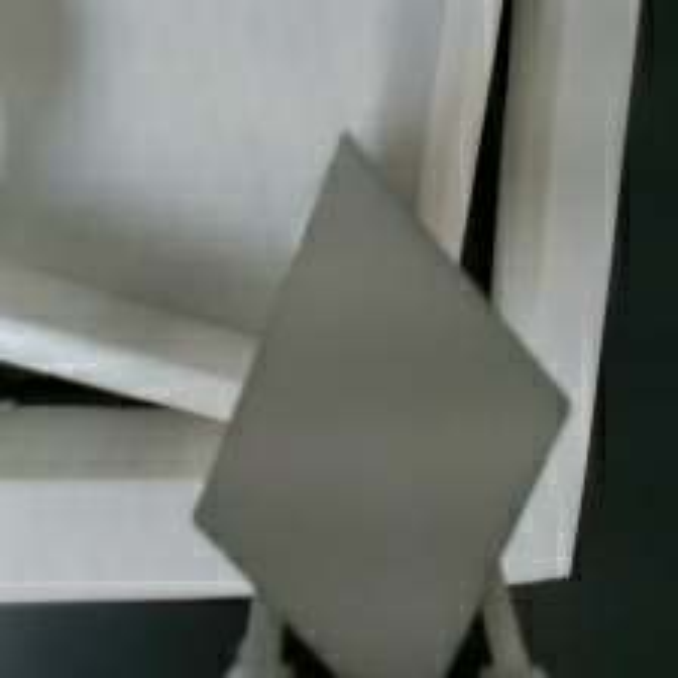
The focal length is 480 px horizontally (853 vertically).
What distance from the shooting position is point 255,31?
13.3cm

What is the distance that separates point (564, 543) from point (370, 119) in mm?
89

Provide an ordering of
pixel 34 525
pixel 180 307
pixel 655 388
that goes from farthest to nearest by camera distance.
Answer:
pixel 655 388, pixel 180 307, pixel 34 525

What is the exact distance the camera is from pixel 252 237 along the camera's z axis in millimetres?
141

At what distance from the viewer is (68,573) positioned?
0.122m

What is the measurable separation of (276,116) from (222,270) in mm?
30

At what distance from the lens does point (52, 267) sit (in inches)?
5.33

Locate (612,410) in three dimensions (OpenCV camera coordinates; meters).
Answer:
(0.093, 0.015, 0.166)

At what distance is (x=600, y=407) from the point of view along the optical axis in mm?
165

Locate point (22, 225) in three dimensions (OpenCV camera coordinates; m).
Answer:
(-0.089, -0.017, 0.133)

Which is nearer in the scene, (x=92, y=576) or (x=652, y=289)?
(x=92, y=576)

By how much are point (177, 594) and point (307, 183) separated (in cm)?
7.3

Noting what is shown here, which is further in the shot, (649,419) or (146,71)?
(649,419)

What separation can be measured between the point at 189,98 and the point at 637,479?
16.7cm

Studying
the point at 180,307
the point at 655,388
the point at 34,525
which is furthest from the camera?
the point at 655,388

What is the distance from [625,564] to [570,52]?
11.5 centimetres

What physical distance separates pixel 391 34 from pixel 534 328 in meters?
0.061

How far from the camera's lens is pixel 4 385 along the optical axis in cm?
13.9

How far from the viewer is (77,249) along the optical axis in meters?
0.136

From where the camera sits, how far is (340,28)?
0.135 meters

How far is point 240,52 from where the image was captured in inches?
5.25

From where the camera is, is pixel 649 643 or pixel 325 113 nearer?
pixel 325 113

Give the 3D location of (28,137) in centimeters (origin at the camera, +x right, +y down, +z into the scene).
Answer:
(-8.6, -3.0, 13.0)
